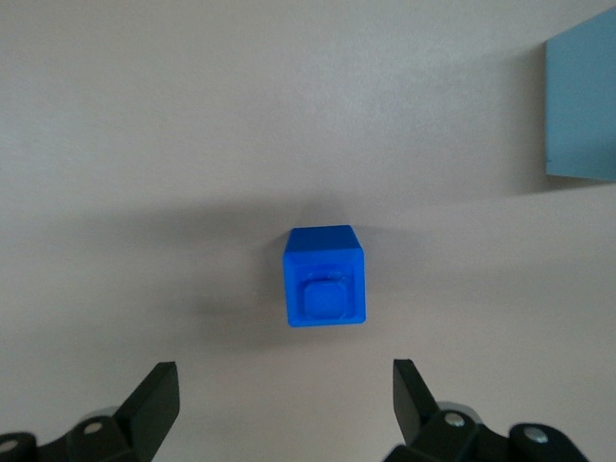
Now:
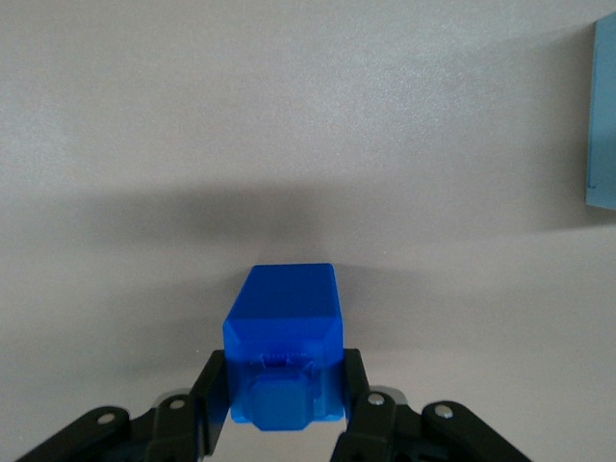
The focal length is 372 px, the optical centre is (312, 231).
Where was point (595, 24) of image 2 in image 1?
[546, 42]
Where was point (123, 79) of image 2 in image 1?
[204, 88]
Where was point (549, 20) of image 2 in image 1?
[513, 40]
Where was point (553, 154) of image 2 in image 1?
[520, 137]
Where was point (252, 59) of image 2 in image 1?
[298, 72]
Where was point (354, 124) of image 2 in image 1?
[373, 118]
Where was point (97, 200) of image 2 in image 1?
[182, 178]
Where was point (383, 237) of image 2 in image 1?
[395, 202]
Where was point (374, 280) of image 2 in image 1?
[389, 235]
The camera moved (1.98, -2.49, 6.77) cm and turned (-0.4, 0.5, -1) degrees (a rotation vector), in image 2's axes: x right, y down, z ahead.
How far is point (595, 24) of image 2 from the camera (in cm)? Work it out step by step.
In image 1: (546, 42)
Lens distortion: small
With the camera's turn undone = (546, 42) rotated by (0.4, -0.5, 1) degrees = (546, 44)
Shift in x = 546 - 595 = -49 px
Pixels from centre = 546 - 312 = 234 px
Depth = (focal length * move right - pixels from centre * move ahead) / shift = (372 * 1.98 - 234 * 6.77) / (-49) = (736.56 - 1584.18) / (-49) = -847.62 / (-49) = 17.3 cm
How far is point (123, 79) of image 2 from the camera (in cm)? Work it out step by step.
In image 1: (204, 88)
Lens distortion: small
With the camera's turn undone = (204, 88) rotated by (0.4, -0.5, 1) degrees = (203, 83)
Shift in x = 203 - 123 = 80 px
Pixels from centre = 203 - 312 = -109 px
Depth = (focal length * move right - pixels from centre * move ahead) / shift = (372 * 1.98 - (-109) * 6.77) / 80 = (736.56 - (-737.93)) / 80 = 1474.49 / 80 = 18.4 cm
